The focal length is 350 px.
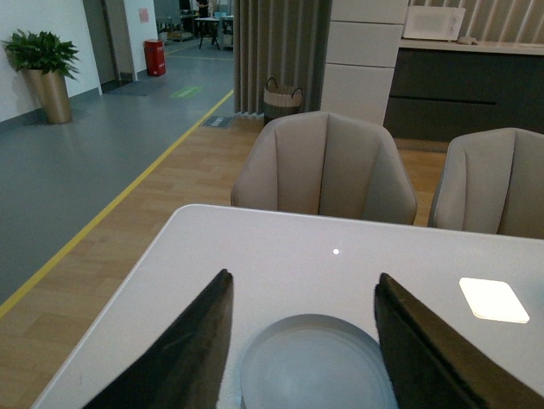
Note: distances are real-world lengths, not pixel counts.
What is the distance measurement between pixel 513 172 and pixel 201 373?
103.0cm

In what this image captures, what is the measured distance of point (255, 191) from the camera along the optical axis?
0.910m

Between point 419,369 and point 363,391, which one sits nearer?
point 419,369

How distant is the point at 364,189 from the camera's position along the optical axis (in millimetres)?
935

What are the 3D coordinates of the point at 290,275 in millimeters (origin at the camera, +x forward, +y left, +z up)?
(632, -34, -130)

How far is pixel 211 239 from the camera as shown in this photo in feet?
2.375

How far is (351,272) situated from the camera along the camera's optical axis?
0.645m

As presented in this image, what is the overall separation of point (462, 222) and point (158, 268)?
74.1 cm

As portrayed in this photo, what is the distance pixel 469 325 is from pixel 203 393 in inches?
23.18

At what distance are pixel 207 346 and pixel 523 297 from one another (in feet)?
2.336

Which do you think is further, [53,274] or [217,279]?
[53,274]

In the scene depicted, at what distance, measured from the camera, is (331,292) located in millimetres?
592

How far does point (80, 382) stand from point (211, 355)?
1.542ft

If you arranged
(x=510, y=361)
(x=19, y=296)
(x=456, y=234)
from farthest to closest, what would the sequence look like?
(x=19, y=296), (x=456, y=234), (x=510, y=361)

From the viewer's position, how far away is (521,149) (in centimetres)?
87.0

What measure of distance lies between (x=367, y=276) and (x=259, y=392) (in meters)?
0.306

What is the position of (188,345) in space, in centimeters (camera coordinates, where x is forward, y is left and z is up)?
(6.8, 1.7, -2.8)

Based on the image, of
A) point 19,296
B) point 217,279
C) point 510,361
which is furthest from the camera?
point 19,296

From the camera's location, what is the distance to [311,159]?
939 mm

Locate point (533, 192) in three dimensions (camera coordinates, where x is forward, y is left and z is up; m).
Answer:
(0.865, -0.661, 0.031)

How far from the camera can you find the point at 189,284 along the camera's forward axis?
605mm

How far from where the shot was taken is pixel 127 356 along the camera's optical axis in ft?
1.544

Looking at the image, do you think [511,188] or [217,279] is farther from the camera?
[511,188]
